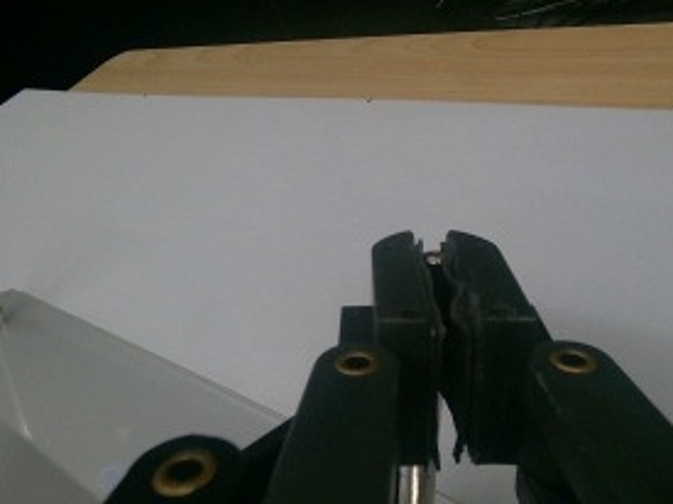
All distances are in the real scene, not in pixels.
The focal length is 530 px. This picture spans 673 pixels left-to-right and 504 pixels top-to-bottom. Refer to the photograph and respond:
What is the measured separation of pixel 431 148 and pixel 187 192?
0.124 metres

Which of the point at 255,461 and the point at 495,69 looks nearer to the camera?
the point at 255,461

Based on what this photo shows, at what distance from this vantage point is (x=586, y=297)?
146 mm

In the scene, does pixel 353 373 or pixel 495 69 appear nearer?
pixel 353 373

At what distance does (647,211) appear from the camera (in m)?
0.157

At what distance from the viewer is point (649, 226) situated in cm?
15.3

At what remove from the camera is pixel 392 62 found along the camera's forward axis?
326mm

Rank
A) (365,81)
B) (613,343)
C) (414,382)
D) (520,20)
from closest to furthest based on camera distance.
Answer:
(414,382)
(613,343)
(365,81)
(520,20)

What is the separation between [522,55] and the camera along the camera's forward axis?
0.279 meters

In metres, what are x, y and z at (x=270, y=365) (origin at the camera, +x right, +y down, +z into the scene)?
(-0.021, 0.037, 0.173)

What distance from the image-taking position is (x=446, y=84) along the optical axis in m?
0.287

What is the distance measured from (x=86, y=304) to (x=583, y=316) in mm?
196

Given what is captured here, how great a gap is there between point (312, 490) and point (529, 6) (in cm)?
185.1

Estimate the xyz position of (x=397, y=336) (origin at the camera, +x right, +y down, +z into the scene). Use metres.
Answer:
(0.009, 0.012, 0.077)

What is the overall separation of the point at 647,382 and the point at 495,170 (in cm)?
9.8

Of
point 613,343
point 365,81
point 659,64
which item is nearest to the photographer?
point 613,343

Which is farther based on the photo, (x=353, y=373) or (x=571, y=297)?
(x=571, y=297)

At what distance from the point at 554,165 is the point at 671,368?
0.087 m

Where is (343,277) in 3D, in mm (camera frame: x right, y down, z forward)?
(3, 9, 187)

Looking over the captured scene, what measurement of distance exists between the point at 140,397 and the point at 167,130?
19.1 centimetres

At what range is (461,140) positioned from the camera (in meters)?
0.215

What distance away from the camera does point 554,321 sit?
14.4 cm

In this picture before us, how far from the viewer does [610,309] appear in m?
0.140
